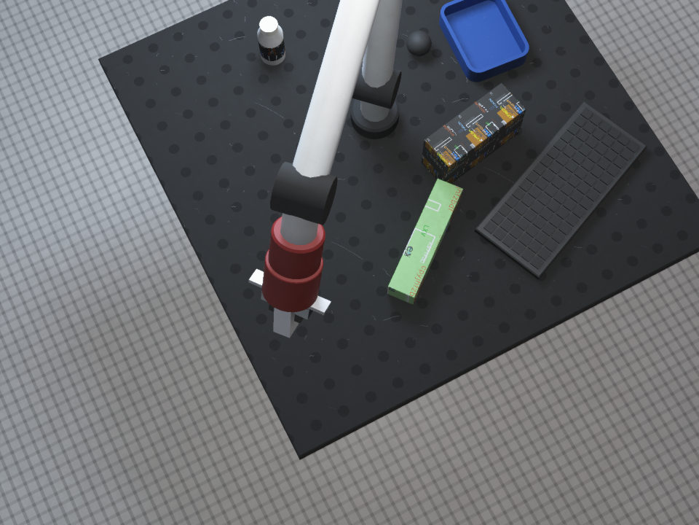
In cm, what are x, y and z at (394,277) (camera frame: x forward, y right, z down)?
(174.0, 7.1, 2.4)

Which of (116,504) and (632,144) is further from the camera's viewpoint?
(116,504)

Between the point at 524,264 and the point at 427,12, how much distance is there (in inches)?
19.49

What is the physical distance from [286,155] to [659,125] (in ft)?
3.917

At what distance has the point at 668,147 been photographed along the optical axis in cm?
264.9

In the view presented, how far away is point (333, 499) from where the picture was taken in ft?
7.833

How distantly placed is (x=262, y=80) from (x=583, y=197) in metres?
0.580

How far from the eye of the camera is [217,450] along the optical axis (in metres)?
2.423

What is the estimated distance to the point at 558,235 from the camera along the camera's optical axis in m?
1.783

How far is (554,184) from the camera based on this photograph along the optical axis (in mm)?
1812

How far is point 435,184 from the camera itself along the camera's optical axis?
1791mm

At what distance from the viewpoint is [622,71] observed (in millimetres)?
2717

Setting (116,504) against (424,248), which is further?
(116,504)

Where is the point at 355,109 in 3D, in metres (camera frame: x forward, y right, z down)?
(1.840, 0.010, -0.256)

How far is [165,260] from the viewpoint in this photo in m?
2.567

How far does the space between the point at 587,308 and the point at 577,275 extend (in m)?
0.054

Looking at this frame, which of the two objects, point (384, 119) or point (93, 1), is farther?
point (93, 1)
